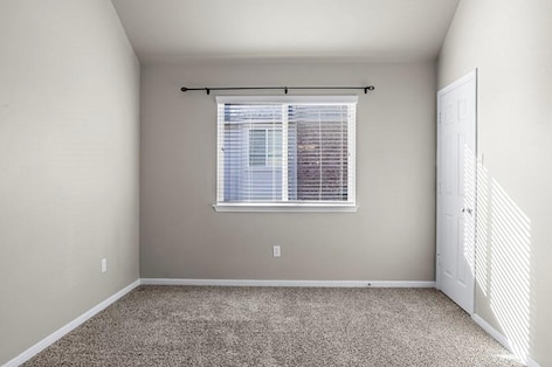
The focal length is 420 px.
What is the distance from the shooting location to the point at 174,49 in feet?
14.3

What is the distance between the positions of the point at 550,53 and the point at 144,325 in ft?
10.9

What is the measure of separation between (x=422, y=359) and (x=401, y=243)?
1845 mm

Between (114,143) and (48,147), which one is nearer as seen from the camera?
(48,147)

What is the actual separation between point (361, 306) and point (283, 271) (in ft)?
3.33

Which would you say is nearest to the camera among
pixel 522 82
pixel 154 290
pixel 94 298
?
pixel 522 82

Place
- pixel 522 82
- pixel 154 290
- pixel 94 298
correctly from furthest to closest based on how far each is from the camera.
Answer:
1. pixel 154 290
2. pixel 94 298
3. pixel 522 82

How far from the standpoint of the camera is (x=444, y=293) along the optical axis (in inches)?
162

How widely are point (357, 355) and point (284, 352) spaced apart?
0.47 meters

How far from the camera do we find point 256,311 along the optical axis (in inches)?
145

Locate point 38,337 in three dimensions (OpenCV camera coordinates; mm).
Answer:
(-1562, 1011, 2890)

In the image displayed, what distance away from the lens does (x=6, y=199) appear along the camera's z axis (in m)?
2.56

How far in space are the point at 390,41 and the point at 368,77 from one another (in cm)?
43

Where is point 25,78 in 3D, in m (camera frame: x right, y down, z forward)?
(-1.57, -0.66, 2.71)

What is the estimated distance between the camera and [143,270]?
462cm

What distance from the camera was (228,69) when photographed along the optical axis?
452cm

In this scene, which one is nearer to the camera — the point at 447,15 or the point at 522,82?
the point at 522,82

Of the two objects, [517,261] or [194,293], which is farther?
[194,293]

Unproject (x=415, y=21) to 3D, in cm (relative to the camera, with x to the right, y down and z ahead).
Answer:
(132, -153, 392)

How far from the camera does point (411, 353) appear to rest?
2762mm

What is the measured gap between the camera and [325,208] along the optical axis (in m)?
4.43

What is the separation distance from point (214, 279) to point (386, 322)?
194 cm

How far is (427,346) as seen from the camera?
288cm
